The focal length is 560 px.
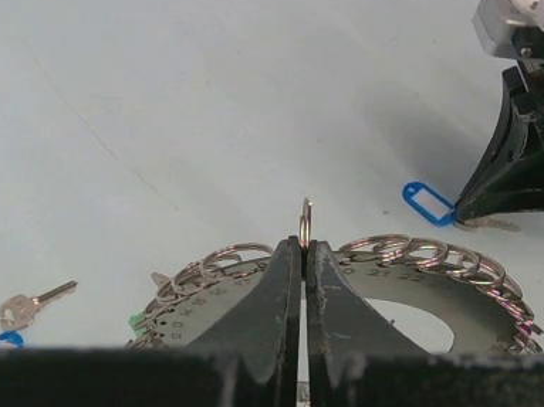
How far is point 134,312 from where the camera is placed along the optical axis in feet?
1.297

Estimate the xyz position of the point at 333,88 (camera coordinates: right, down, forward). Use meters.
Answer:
(0.057, -0.106, 0.507)

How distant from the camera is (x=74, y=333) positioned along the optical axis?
15.26 inches

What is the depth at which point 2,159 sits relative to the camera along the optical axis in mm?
465

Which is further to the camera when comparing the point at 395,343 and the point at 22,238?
the point at 22,238

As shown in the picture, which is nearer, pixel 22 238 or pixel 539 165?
pixel 539 165

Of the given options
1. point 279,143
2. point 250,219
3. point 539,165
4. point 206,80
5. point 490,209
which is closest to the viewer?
point 539,165

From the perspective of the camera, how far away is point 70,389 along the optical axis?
0.033 metres

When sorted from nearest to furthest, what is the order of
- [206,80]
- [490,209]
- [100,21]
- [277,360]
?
[277,360] → [490,209] → [206,80] → [100,21]

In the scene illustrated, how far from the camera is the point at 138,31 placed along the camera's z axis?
1.790 feet

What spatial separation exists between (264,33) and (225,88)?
83 mm

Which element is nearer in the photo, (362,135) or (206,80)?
(362,135)

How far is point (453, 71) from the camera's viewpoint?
520 millimetres

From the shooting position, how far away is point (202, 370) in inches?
1.40

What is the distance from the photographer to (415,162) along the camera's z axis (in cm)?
46.3

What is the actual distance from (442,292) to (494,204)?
0.778 feet

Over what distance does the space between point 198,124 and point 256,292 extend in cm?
39.4

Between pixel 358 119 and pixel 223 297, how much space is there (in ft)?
1.101

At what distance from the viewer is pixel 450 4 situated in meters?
0.571

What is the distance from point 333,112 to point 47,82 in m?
0.259

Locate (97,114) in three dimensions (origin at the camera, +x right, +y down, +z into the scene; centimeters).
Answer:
(-15.1, -7.8, 49.1)

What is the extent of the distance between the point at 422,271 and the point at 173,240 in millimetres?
274

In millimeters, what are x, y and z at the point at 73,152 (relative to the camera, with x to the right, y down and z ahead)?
(-164, -43, 469)
